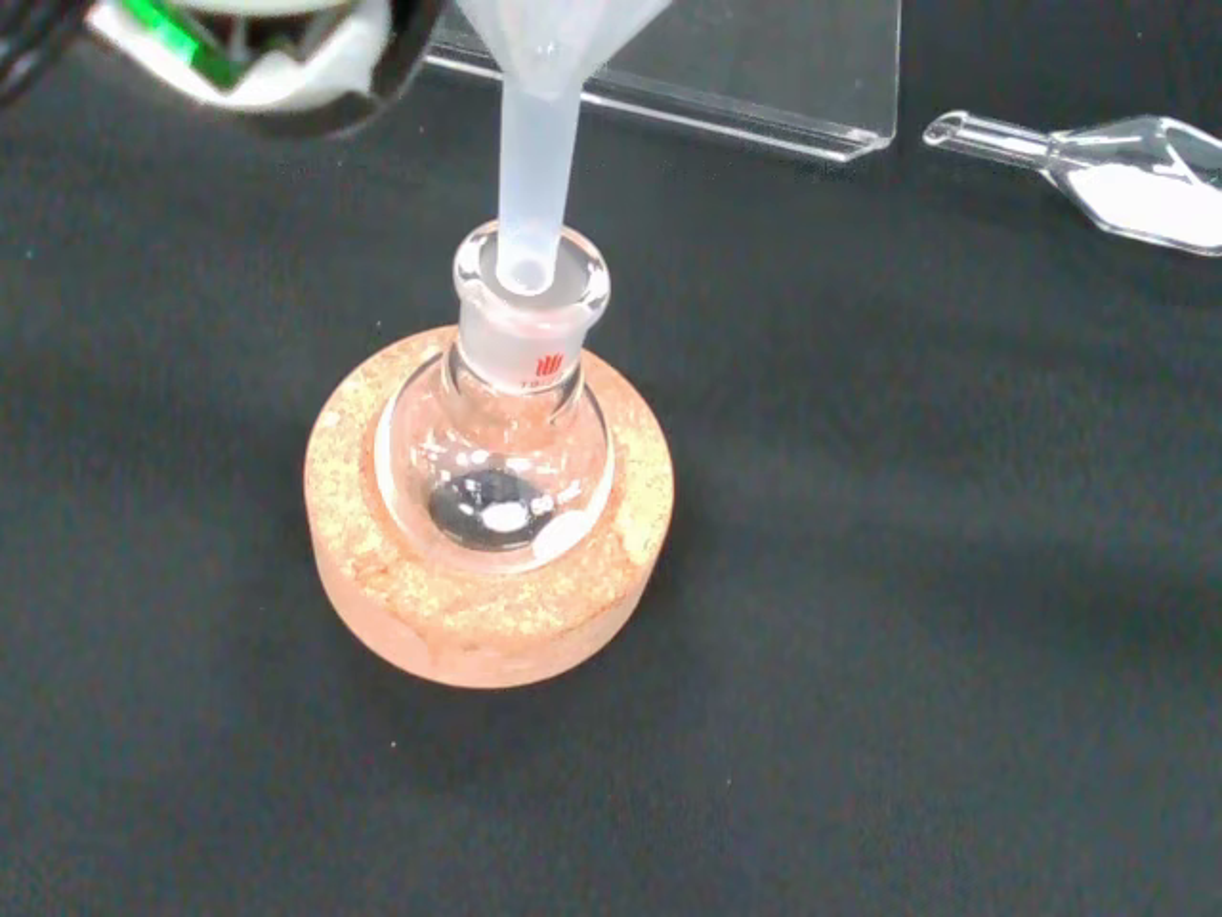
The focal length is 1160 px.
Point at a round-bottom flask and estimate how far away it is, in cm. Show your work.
Location: (493, 457)
Edges: (394, 398), (594, 398)
Size in pixels = 594 - 394 = 200 px
Actual size ≈ 4.1 cm
Distance = focal length · actual size / size in pixels = 1160 · 4.1 / 200 = 23.8 cm
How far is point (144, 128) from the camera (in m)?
0.318
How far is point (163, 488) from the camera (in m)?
0.265
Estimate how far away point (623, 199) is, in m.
0.334
